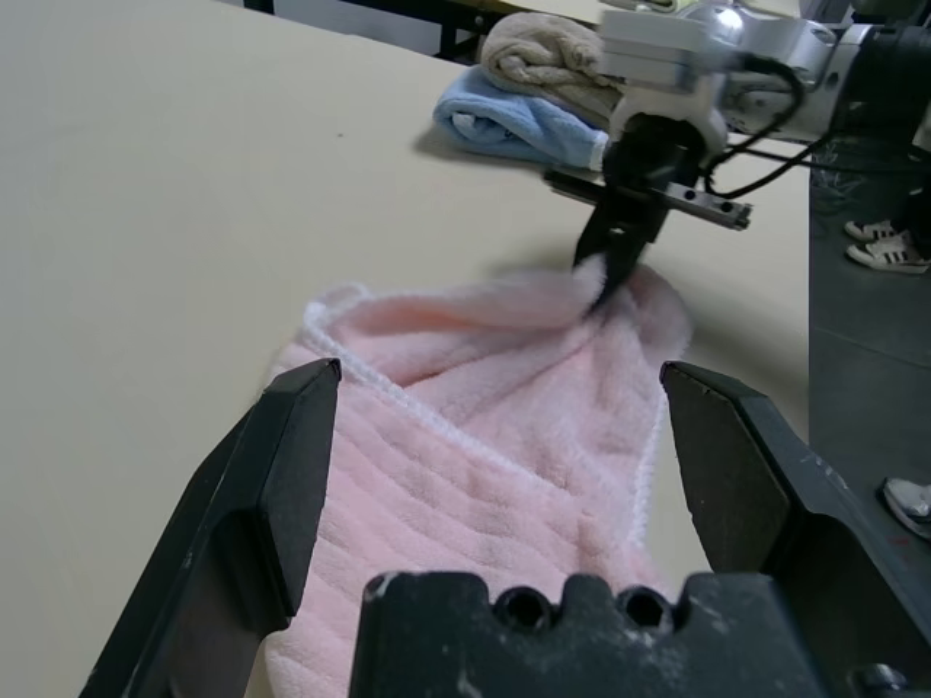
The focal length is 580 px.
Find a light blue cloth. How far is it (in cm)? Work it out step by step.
Position in the image: (489, 119)
Endpoints: (444, 93), (593, 169)
Span in pixels = √((593 - 444)² + (169 - 93)²) = 167 px
Real span ≈ 14.9 cm
Depth = focal length · real span / span in pixels = 580 · 14.9 / 167 = 51.7 cm
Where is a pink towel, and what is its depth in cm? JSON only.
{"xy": [499, 413], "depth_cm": 27.9}
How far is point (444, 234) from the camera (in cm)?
41.6
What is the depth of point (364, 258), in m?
0.384
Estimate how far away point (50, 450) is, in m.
0.253
